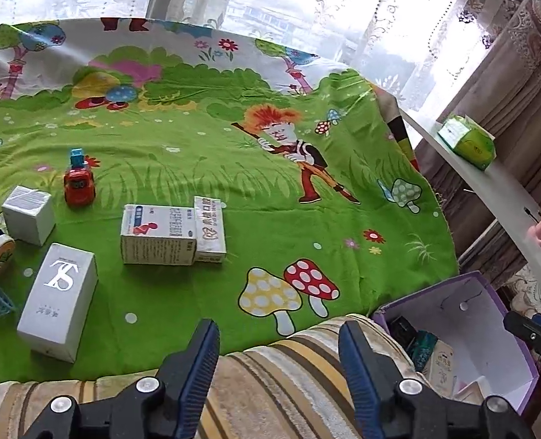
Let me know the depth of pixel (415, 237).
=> about 0.430 m
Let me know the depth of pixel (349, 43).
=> about 0.703 m
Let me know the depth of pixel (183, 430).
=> about 0.060 m
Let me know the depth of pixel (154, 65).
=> about 0.508 m
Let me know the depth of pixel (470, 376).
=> about 0.416 m
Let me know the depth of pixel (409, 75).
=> about 0.798 m
